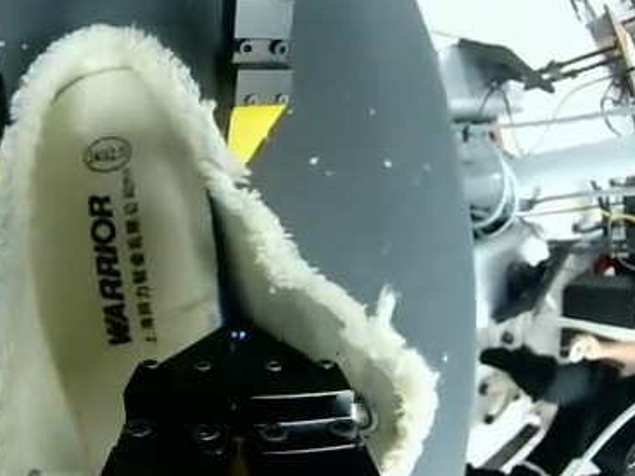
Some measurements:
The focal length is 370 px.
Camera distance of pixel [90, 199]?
9 cm
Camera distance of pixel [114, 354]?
10 cm
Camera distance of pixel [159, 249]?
11 cm
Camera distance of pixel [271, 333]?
10 cm
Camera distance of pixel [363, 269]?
19 cm
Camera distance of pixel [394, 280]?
20 cm
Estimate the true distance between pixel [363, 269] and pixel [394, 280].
2 cm
